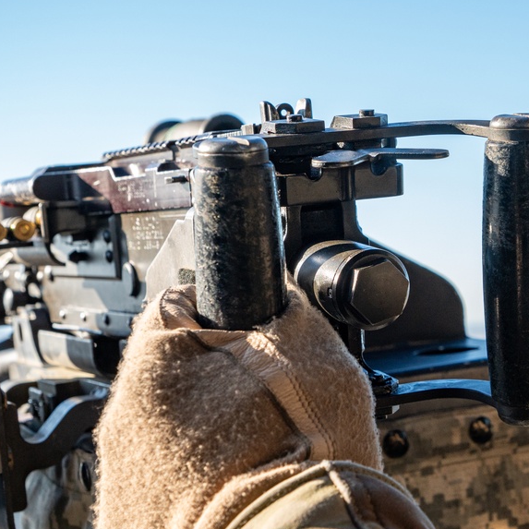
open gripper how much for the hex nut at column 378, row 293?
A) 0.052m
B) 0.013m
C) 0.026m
C
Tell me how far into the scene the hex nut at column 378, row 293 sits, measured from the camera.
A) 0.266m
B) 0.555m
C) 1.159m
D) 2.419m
B
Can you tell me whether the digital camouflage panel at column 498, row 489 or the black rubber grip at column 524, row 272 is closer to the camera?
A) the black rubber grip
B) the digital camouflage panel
A
